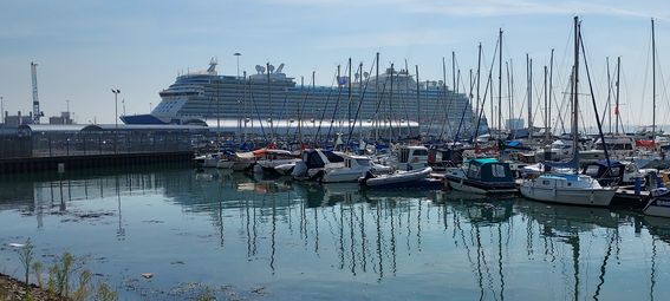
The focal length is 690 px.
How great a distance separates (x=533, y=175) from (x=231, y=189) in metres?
17.1

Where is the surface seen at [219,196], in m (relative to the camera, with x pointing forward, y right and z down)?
(35.76, -5.90, 2.36)

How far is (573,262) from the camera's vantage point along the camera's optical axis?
17.1 metres

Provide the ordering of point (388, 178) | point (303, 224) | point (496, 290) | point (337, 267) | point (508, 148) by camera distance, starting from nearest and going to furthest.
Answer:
point (496, 290), point (337, 267), point (303, 224), point (388, 178), point (508, 148)

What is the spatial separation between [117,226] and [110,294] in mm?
13475

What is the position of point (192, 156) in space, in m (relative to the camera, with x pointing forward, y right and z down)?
(66.00, -13.40, 0.57)

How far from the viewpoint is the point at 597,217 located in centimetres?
2490

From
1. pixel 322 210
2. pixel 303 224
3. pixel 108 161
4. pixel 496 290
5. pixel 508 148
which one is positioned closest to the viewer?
pixel 496 290

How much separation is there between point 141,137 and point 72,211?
3894cm

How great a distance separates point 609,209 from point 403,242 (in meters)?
10.7

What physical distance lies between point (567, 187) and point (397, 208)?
7.10 meters

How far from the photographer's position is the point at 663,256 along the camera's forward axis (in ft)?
57.6

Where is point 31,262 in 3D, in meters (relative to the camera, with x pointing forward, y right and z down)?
(17.16, -7.33, 2.72)

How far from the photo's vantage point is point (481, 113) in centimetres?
5635

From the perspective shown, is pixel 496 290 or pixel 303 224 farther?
pixel 303 224

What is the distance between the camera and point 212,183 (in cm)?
4405

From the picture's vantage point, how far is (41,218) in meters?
26.8

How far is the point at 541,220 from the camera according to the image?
81.5 ft

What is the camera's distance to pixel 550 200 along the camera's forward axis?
28.4m

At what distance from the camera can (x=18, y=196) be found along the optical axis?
3616cm

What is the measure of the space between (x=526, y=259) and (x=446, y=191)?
17.1m

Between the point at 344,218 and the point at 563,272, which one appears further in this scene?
the point at 344,218
